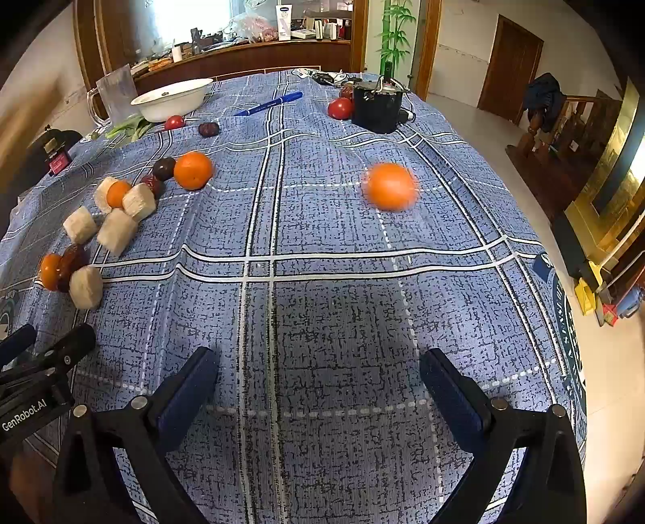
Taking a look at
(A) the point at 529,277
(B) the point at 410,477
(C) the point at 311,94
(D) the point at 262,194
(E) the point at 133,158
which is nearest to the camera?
(B) the point at 410,477

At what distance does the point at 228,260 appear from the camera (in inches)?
5.70

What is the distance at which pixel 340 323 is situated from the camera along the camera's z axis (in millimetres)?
123

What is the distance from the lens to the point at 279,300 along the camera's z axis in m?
0.130

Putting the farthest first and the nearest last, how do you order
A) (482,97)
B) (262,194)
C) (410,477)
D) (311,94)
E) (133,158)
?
(482,97)
(311,94)
(133,158)
(262,194)
(410,477)

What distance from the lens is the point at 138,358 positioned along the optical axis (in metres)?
0.108

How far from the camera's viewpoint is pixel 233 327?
121mm

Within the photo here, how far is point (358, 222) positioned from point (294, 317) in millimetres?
76

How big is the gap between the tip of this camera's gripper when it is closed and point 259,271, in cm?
5.5

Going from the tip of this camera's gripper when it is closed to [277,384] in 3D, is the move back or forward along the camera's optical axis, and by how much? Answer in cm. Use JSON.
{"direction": "back", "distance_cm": 2.3}

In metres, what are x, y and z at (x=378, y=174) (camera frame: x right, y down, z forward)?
(0.039, -0.068, 0.151)

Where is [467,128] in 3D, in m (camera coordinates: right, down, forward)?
(1.732, -1.746, 2.108)

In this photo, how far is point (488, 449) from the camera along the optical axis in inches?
1.73

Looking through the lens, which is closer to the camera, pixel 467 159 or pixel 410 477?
pixel 410 477

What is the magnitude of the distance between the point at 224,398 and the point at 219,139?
271 millimetres

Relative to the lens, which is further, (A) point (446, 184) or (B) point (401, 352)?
(A) point (446, 184)

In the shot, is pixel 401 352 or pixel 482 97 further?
pixel 482 97

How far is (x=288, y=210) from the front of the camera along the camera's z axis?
168mm

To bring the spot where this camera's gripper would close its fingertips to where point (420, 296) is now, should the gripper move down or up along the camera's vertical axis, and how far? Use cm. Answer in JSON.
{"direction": "up", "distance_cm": 2.6}

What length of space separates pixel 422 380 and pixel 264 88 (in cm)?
49.8

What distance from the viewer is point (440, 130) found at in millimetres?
230

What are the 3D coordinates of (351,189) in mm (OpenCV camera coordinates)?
(25, -67, 177)

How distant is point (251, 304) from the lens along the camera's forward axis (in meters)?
0.128

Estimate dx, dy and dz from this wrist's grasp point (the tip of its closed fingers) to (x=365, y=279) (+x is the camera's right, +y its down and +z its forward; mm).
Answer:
(25, -36, 6)

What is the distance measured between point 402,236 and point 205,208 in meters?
0.145

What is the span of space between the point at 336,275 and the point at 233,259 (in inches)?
2.49

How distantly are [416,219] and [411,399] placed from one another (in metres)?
0.118
